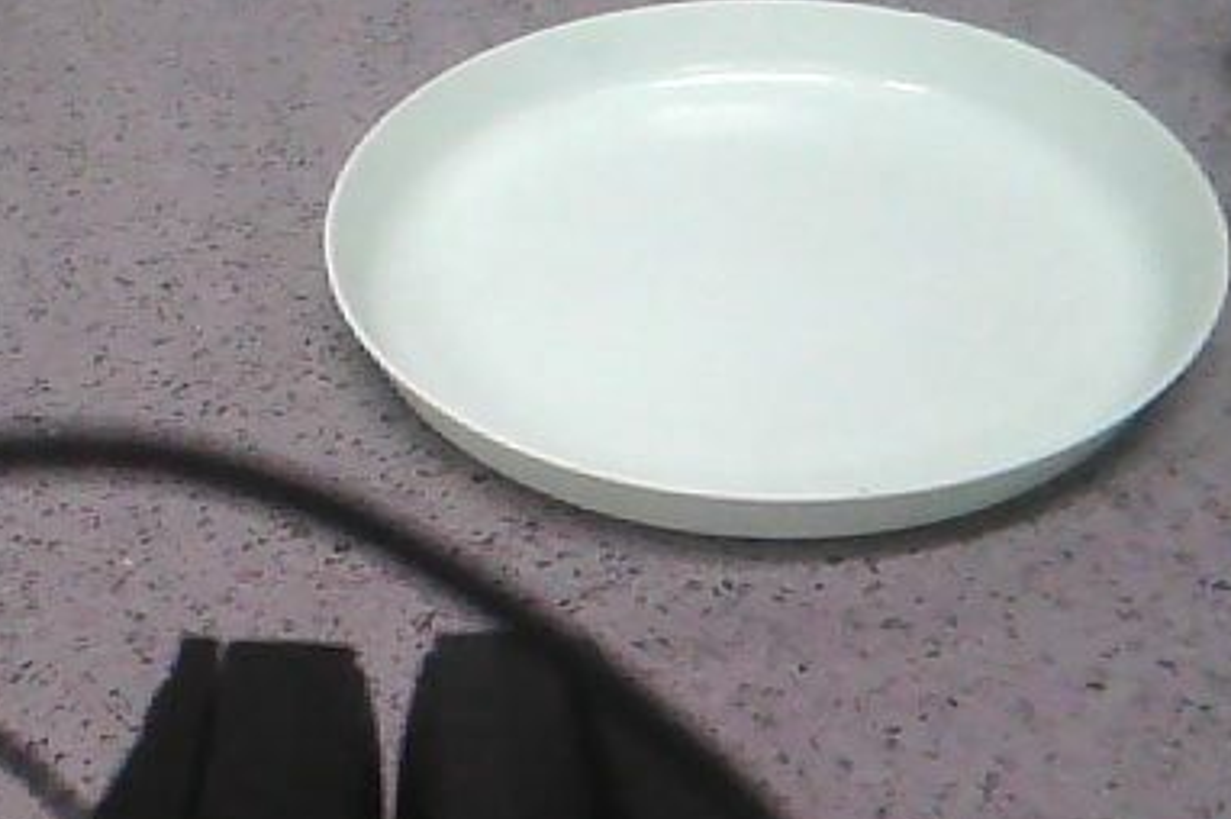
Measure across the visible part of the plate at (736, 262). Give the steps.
Actual span ~ 17.7 cm
Edges: (330, 269), (1226, 269)
Span in pixels = 1226 - 330 = 896 px
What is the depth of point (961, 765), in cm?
25.0
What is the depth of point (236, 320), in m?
0.357
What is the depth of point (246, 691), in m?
0.104
